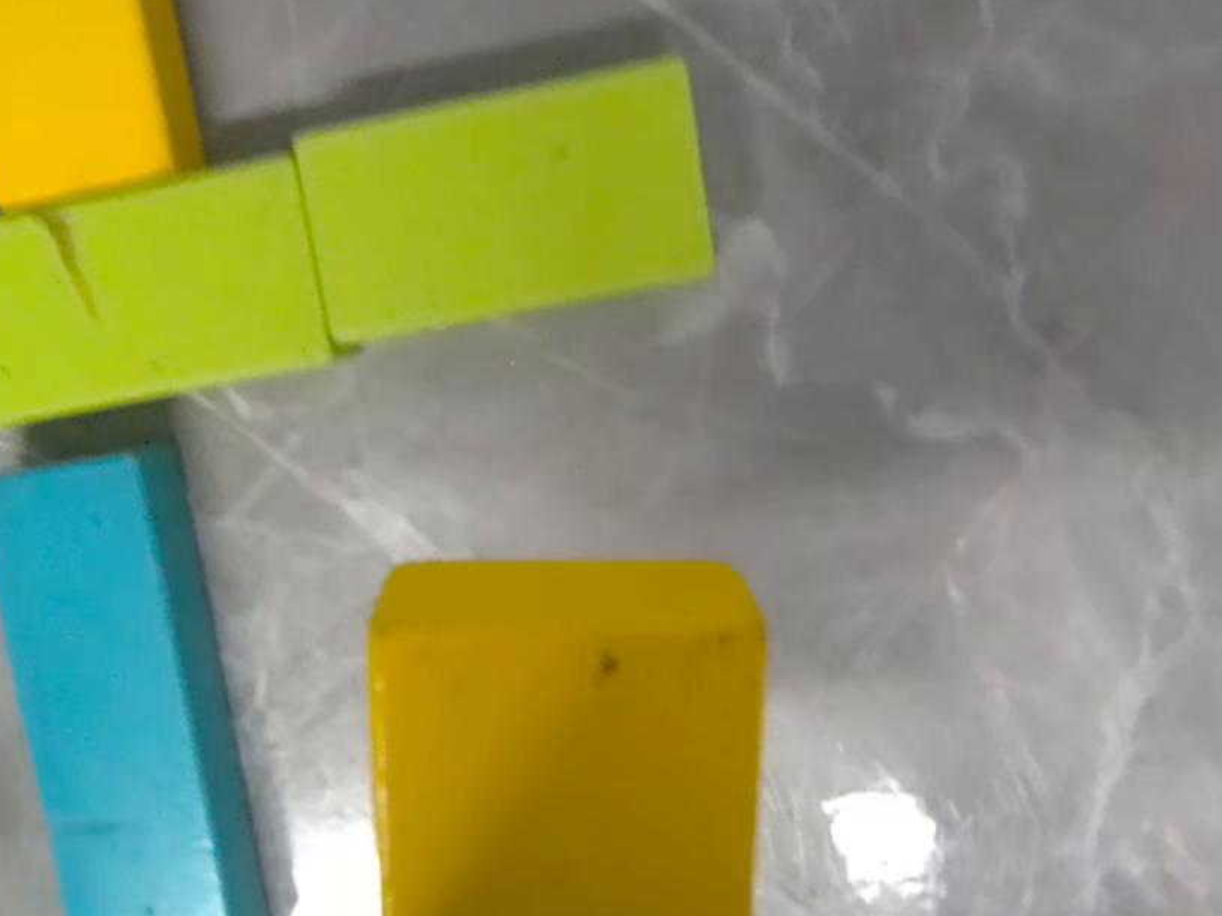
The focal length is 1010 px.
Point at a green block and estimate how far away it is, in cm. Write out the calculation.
Position in the image: (516, 201)
Edges: (313, 240), (700, 165)
Size in the image = sqrt((700 - 313)**2 + (240 - 165)**2) = 394 px
Actual size ~ 5.9 cm
Distance from the camera = focal length * actual size / size in the image = 1010 * 5.9 / 394 = 15.1 cm
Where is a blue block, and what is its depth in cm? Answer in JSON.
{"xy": [87, 532], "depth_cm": 16.2}
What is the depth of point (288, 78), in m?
0.165
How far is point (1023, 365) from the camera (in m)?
0.163
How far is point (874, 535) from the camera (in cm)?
16.9
